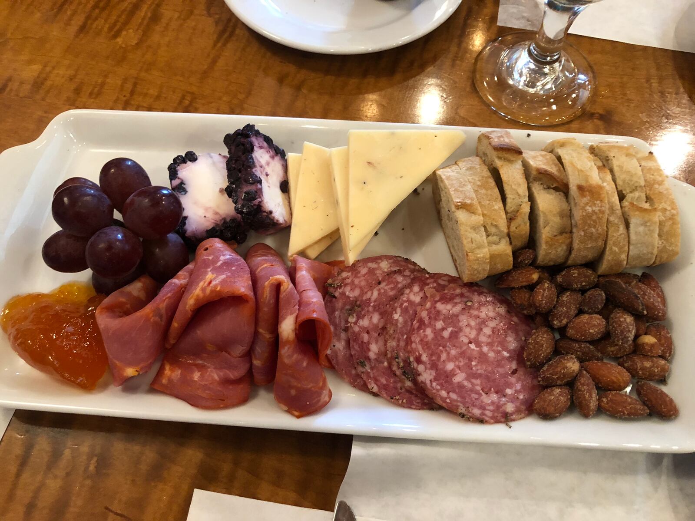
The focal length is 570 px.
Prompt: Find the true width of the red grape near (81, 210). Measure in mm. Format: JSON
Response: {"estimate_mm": 21}

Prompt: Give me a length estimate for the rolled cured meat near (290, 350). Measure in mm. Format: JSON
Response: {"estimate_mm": 75}

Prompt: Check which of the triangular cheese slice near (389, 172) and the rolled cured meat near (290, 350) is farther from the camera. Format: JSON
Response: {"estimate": "triangular cheese slice"}

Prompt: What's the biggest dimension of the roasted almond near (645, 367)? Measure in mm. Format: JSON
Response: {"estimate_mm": 22}

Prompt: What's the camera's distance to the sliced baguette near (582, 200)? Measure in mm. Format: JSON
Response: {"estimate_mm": 250}

